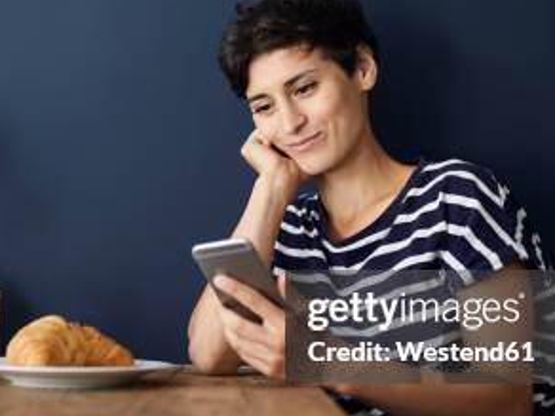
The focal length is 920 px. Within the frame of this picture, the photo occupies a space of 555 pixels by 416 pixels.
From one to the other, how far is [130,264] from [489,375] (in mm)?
802

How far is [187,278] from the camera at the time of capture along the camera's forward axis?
5.68 feet

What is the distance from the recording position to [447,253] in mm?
1287

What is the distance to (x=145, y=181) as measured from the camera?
1.74 m

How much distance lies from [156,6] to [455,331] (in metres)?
0.89

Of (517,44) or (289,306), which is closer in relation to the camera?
(289,306)

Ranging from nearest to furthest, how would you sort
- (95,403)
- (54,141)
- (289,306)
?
(95,403) → (289,306) → (54,141)

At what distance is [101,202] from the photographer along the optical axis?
174 cm

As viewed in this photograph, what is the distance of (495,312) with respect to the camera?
1.19 m

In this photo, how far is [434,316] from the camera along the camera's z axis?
127 cm

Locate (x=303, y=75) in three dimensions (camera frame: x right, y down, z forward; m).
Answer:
(0.04, -0.21, 1.45)

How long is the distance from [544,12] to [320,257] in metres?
0.71

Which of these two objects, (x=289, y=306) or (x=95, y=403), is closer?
(x=95, y=403)

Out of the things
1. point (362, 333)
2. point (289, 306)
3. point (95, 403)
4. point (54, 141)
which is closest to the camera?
point (95, 403)

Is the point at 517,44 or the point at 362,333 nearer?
the point at 362,333

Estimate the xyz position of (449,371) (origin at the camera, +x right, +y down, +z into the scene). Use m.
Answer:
(0.22, 0.21, 1.22)

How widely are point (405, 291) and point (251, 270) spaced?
0.32 meters

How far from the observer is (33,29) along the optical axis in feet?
5.78

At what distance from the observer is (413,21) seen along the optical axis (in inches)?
70.1

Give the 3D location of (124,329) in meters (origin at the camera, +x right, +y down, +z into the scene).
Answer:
(-0.29, 0.23, 1.72)

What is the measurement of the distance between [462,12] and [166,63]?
0.57 metres

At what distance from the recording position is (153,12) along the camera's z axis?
1771 millimetres

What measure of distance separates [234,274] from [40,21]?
901mm
